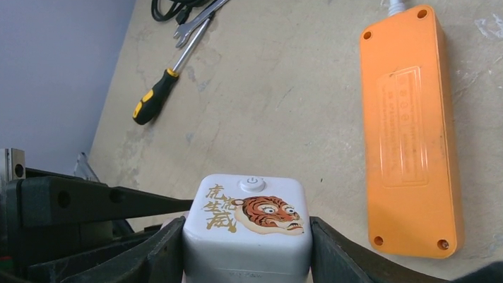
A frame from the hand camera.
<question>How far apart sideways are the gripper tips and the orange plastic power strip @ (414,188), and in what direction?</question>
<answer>0.100 m to the right</answer>
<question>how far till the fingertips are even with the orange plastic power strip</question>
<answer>0.032 m</answer>
